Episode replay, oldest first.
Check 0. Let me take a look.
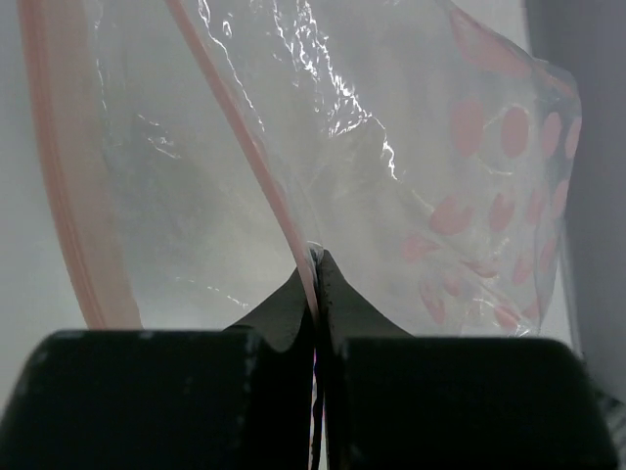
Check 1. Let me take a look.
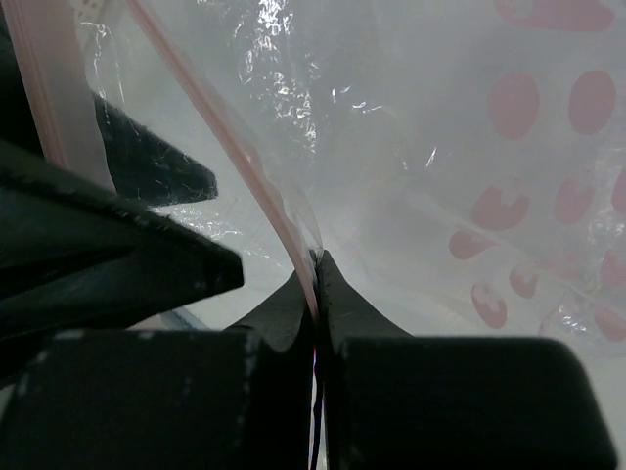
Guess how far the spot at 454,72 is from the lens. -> ~29.0 cm
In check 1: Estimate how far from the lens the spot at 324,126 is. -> ~31.5 cm
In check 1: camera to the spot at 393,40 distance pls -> ~29.6 cm
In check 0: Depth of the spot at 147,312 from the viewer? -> ~23.5 cm
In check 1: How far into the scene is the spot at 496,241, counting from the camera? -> ~29.9 cm
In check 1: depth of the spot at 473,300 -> ~30.8 cm
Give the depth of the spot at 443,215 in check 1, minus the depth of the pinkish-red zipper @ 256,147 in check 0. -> 5.9 cm
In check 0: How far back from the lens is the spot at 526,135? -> ~34.1 cm
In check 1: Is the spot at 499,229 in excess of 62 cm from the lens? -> no
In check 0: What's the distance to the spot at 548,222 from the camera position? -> ~38.1 cm
